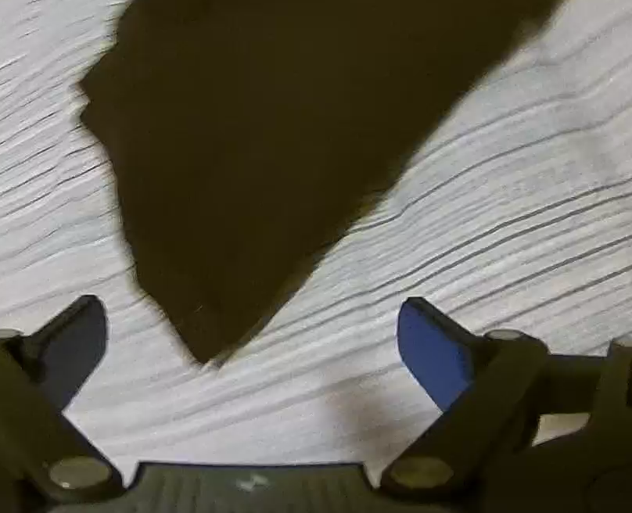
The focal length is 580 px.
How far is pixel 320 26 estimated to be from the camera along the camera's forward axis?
33.2 cm

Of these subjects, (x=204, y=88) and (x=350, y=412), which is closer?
(x=350, y=412)

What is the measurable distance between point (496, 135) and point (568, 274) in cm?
7.7

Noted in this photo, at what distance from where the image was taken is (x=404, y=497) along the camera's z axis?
0.216 feet

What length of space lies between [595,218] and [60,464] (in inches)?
9.04

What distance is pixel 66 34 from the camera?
470 millimetres

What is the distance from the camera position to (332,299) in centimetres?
28.1

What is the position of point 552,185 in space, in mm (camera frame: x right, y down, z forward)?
(106, -29, 247)

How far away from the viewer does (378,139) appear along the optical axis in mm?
295

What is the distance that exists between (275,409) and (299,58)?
0.197 m

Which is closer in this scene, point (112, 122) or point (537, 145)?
point (537, 145)

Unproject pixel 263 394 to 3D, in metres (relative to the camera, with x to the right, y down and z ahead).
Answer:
(-0.024, 0.067, 0.279)

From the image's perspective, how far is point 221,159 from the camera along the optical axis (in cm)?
33.5

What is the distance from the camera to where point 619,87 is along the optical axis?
0.245 metres

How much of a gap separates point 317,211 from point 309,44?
0.107 meters

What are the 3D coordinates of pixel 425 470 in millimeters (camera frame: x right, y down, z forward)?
(14, 27, 69)

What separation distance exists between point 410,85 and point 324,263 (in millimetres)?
102

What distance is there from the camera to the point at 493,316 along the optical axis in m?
0.241

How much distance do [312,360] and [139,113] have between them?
214mm

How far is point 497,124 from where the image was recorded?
0.268m
